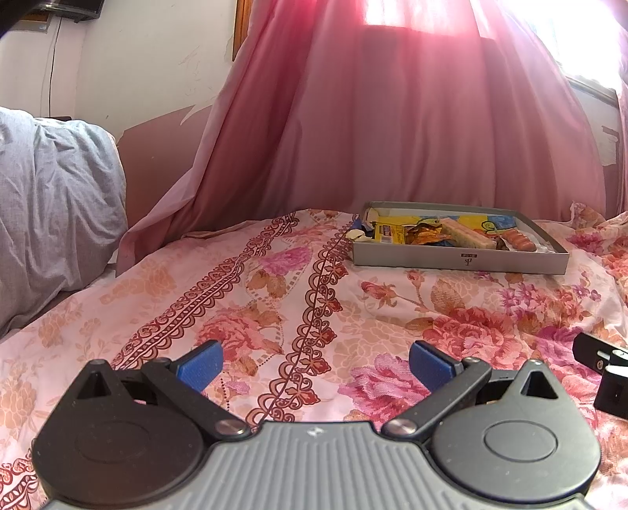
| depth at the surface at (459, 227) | 430 mm |
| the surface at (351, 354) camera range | 310 mm |
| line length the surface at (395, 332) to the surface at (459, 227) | 222 mm |
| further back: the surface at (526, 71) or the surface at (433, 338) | the surface at (526, 71) |
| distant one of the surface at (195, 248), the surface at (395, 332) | the surface at (195, 248) |
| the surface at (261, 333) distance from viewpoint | 335 mm |
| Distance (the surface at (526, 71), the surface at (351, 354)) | 704 mm |
